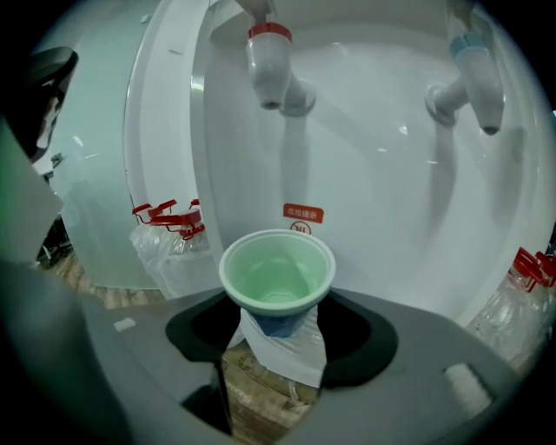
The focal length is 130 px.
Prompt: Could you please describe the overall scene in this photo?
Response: A gripper holds a pale green cup in front of a glossy white panel with two spouts, one with a red ring and one with a blue ring. Clear plastic bags with red ties or handles sit on either side, and part of a wood-patterned surface is visible below.

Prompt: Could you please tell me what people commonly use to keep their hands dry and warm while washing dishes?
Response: Rubber gloves.

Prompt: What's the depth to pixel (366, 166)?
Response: 0.075m.

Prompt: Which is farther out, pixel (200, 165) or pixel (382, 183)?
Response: Pixel (200, 165).

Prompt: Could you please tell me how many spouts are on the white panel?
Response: There are two spouts on the white panel.

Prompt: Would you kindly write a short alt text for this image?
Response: A gripper holding a light green cup in front of a white dispenser with two taps.

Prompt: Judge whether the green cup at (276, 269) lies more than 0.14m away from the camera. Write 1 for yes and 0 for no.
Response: 0

